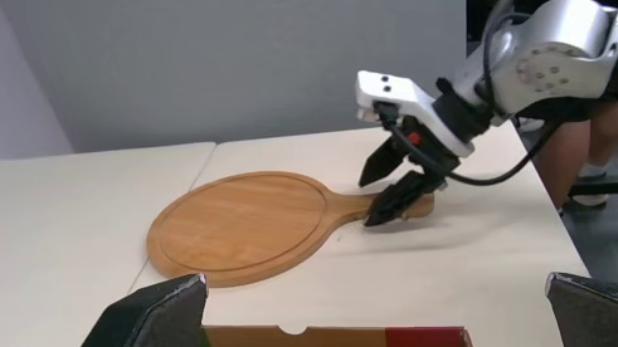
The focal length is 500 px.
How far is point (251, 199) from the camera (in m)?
0.560
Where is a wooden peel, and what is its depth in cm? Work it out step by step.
Pixel: (242, 229)
Edges: (149, 257), (357, 194)
Apparent span = √((357 − 149)² + (257 − 194)²) = 217 px
Physical span ≈ 22.0 cm
Distance = focal length × physical span ÷ apparent span = 500 × 22.0 ÷ 217 = 50.7 cm
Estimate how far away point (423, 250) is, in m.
0.440
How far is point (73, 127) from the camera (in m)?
0.846
